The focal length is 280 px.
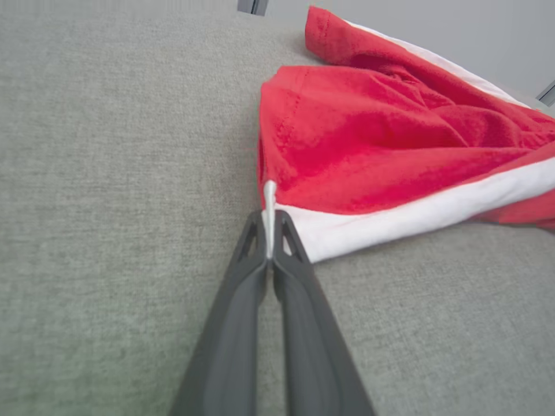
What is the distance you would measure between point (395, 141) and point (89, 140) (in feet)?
0.52

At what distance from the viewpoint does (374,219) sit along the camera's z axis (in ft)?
0.44

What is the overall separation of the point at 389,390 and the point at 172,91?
17.6cm

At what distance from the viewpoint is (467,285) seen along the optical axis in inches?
5.69

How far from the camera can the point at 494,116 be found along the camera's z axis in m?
0.20

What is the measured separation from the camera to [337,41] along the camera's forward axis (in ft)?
0.73

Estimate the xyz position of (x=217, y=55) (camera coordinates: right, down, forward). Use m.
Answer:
(-0.043, -0.108, 0.195)

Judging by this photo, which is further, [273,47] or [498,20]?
[498,20]

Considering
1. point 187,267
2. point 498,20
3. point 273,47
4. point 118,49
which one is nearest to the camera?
point 187,267

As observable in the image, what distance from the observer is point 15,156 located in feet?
0.35

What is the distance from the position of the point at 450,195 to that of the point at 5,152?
20.7cm

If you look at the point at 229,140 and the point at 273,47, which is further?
the point at 273,47

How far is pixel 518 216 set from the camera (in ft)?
0.59

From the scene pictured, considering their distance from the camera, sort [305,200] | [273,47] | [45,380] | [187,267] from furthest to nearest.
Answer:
[273,47] > [305,200] > [187,267] > [45,380]

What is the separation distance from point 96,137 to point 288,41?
0.627 ft

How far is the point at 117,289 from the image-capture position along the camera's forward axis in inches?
3.70

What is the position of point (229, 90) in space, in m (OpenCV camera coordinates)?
(-0.030, -0.073, 0.173)

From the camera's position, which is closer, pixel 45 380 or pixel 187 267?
pixel 45 380

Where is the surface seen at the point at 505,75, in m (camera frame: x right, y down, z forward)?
(0.681, -0.395, 0.809)

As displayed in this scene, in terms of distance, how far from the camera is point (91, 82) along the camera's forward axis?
0.14m

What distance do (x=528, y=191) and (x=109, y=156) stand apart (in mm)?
232

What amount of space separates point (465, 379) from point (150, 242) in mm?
141

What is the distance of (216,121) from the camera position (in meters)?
0.15
